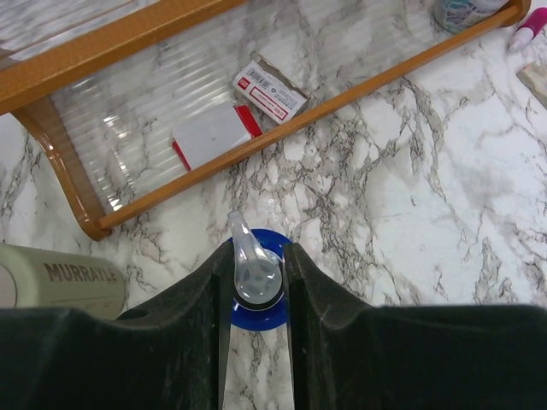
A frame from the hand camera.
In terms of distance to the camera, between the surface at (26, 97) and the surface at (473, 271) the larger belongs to the surface at (473, 271).
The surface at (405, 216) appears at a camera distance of 33.1 cm.
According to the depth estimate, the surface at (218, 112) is 32.6 cm from the camera.
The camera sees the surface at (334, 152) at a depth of 34.3 cm.
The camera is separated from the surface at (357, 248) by 32.3 cm.
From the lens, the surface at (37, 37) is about 36.4 cm away.
